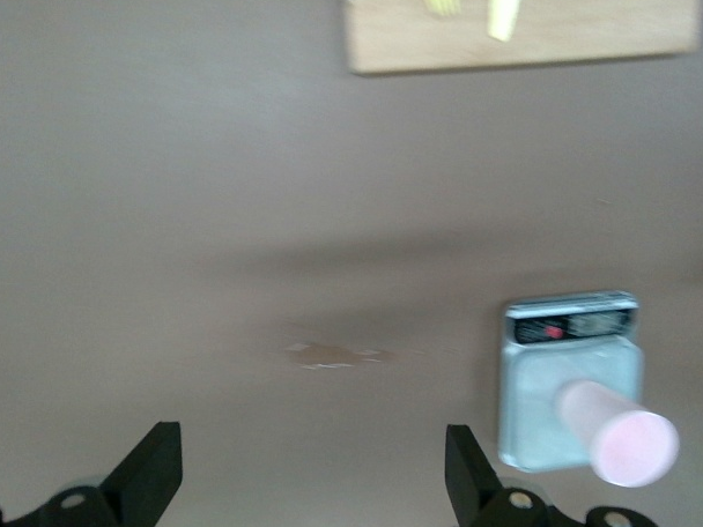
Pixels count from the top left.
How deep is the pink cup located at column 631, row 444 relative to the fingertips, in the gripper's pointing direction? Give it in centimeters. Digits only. 22.3
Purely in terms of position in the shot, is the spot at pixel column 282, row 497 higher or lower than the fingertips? lower
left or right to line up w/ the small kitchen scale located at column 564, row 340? right
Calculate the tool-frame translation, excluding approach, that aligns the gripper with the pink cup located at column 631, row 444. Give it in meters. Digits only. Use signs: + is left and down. [-0.267, 0.118]
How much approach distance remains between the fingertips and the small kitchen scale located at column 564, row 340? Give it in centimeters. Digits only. 31.4
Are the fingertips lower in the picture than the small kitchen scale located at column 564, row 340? yes
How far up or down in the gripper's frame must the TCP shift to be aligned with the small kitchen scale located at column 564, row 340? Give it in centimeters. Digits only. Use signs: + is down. 4.7
